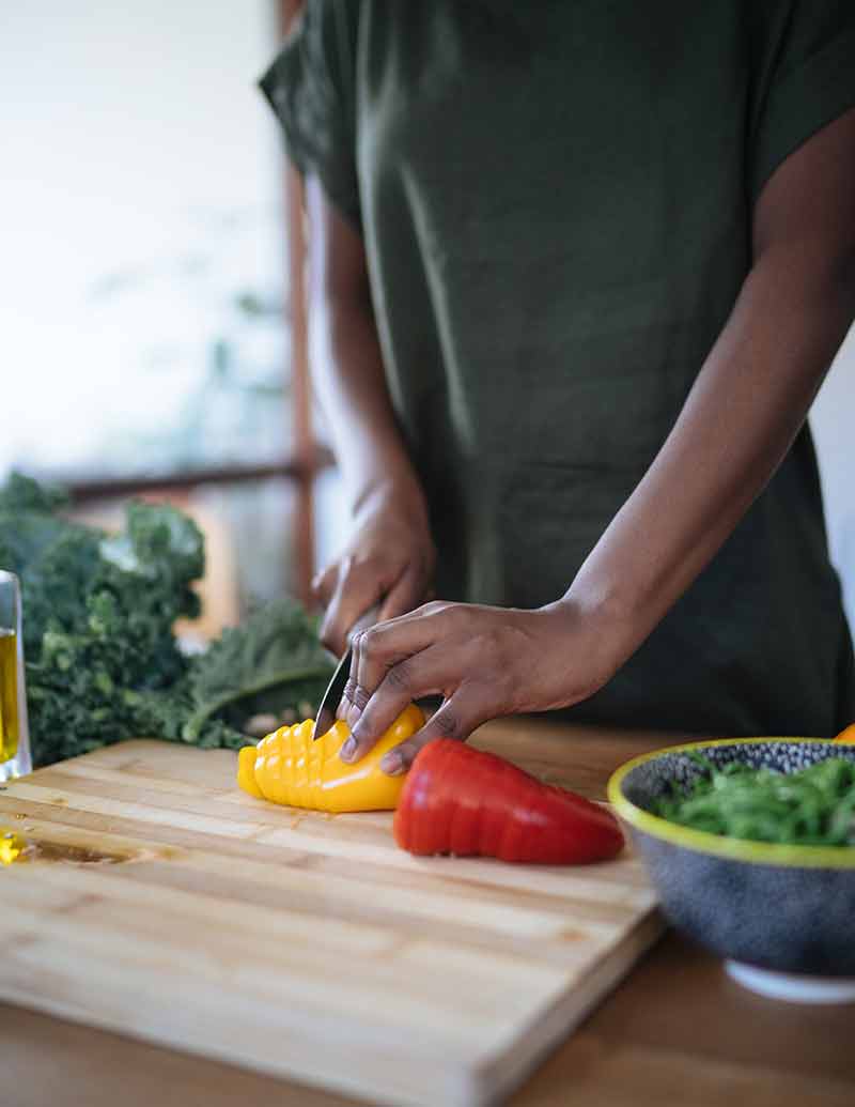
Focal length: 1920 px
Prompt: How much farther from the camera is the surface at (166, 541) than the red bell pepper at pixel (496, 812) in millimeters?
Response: 289

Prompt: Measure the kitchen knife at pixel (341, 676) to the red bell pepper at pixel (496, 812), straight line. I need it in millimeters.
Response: 151

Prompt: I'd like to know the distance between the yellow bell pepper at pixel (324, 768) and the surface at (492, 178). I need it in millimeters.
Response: 415

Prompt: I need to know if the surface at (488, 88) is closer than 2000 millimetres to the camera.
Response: Yes.

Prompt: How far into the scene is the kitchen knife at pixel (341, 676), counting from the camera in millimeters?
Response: 1012

